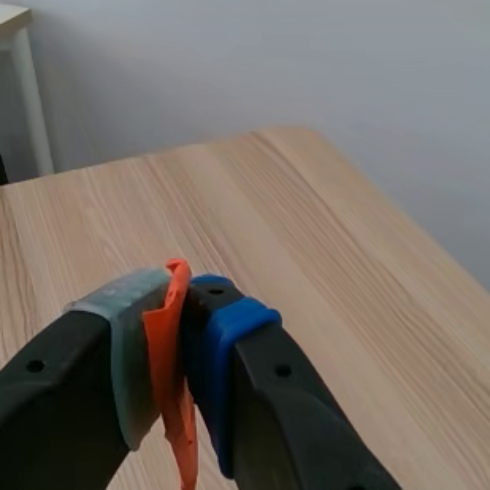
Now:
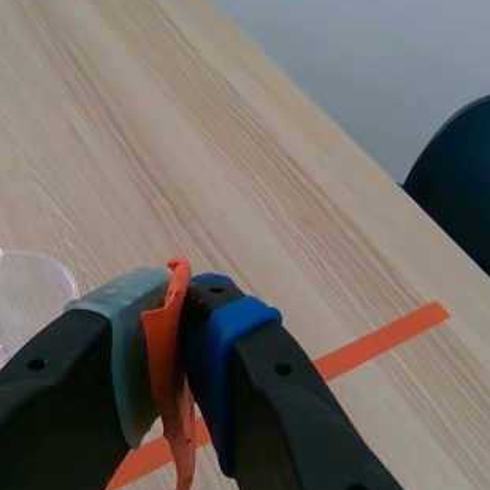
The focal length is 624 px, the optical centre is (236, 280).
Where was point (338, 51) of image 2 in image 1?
out of view
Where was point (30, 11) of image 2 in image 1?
[173, 194]
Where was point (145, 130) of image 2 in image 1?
[304, 344]
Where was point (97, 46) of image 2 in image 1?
[245, 235]
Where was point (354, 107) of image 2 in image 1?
out of view
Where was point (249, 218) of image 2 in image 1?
[443, 474]
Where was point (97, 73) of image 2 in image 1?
[246, 269]
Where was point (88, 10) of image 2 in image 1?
[233, 192]
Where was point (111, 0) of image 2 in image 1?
[258, 181]
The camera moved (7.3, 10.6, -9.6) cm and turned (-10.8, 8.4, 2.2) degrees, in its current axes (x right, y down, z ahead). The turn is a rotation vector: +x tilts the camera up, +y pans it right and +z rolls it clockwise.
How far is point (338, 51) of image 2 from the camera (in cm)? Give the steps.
Match in image 1: out of view, so can't triangulate
Depth ≈ 111.0 cm
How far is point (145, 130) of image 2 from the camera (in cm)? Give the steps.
Match in image 1: (304, 344)
Lens distortion: small
With the camera's turn undone = (304, 344) rotated by (10.8, -8.4, -2.2) degrees = (212, 225)
Disparity in y = 225 - 130 = 95 px
Pixels from centre = 225 - 280 = -55 px
Depth = (focal length * move down - pixels from centre * move ahead) / disparity = (624 * 10.6 - (-55) * (-9.6)) / 95 = (6614.4 - 528) / 95 = 6086.4 / 95 = 64.1 cm
